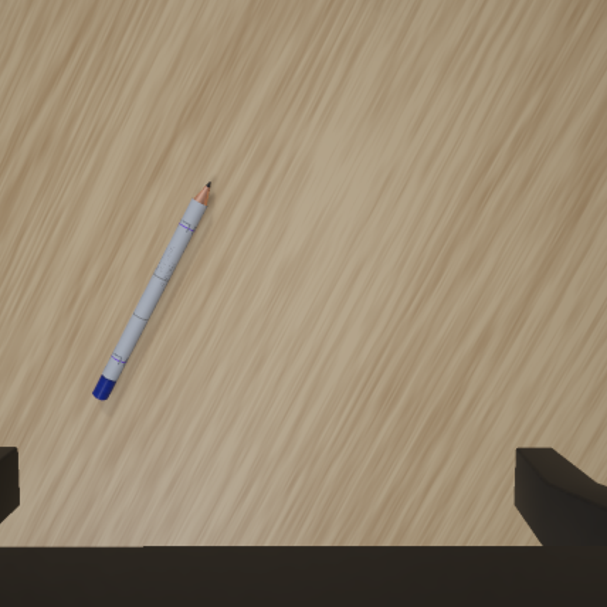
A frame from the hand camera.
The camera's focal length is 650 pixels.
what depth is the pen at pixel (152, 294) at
Approximately 346 mm.
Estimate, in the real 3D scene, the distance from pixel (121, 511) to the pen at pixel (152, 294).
Around 127 mm.
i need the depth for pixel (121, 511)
Somewhere near 373 mm.
